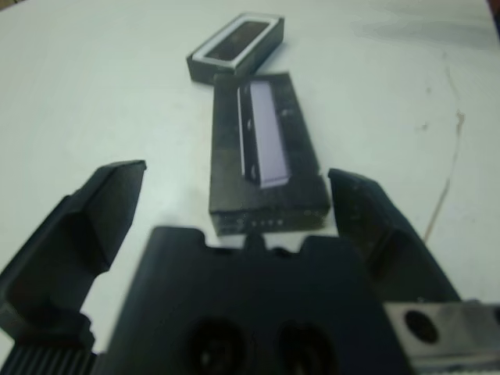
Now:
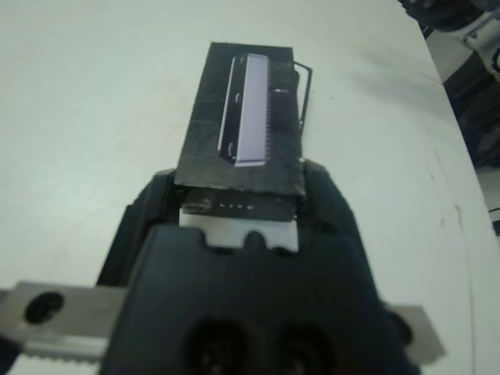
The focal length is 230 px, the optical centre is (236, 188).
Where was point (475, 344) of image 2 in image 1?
[433, 238]
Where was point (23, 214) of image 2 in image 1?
[54, 118]
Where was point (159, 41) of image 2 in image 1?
[171, 29]
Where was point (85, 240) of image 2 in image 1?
[78, 129]
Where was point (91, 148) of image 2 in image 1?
[101, 88]
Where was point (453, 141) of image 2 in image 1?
[486, 59]
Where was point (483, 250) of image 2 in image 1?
[494, 154]
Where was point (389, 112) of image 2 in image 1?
[393, 41]
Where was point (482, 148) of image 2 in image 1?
out of view
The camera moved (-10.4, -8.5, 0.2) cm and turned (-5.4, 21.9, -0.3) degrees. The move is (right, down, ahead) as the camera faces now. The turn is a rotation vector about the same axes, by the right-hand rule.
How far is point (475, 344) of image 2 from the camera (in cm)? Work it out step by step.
Match in image 1: (433, 238)
Lens distortion: too large to triangulate
Depth ≈ 13.4 cm
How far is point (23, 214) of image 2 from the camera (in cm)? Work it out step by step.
Match in image 1: (54, 118)
Lens distortion: small
Corrected for the turn = (54, 118) rotated by (5.4, -21.9, 0.3) degrees = (-185, 40)
Disparity in x = -185 - 23 = -208 px
Pixels from centre = -185 - 236 = -421 px
Depth = (focal length * move right - pixels from centre * move ahead) / disparity = (230 * (-10.4) - (-421) * 0.2) / (-208) = (-2392 - (-84.2)) / (-208) = -2307.8 / (-208) = 11.1 cm
